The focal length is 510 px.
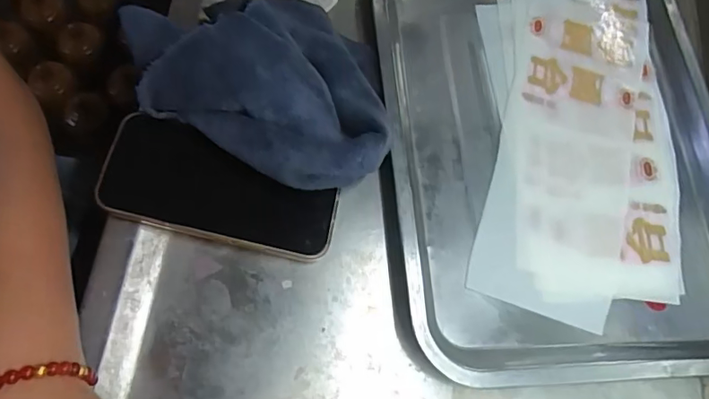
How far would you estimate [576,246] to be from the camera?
0.39 metres

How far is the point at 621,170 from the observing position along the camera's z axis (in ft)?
1.37

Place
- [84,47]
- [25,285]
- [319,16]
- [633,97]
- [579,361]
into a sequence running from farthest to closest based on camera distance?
[84,47] → [633,97] → [319,16] → [579,361] → [25,285]

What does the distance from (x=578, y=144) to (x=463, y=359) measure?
19.7 centimetres

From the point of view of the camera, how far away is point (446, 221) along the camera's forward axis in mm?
374

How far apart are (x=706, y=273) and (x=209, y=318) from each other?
360mm

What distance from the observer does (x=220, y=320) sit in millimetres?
320

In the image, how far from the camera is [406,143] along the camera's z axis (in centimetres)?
37.8

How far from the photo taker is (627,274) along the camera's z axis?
386 millimetres

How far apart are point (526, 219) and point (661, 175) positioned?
4.86 inches

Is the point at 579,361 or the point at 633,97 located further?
the point at 633,97

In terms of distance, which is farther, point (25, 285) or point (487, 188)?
point (487, 188)

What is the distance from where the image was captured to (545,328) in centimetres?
36.2

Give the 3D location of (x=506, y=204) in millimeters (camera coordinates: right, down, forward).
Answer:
(111, 4, 389)

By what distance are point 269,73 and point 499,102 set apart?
0.20 m

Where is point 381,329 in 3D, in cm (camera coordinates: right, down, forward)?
(1.7, 8.6, 34.0)

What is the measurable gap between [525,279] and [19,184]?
33.0 centimetres

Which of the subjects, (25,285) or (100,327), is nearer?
(25,285)

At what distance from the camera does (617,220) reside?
398mm

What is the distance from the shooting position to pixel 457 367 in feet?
1.05

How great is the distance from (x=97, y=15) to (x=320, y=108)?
0.76 meters

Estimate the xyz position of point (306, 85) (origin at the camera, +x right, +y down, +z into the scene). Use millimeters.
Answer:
(-31, -74, 327)

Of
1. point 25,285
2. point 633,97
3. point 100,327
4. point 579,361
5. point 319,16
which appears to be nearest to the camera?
point 25,285
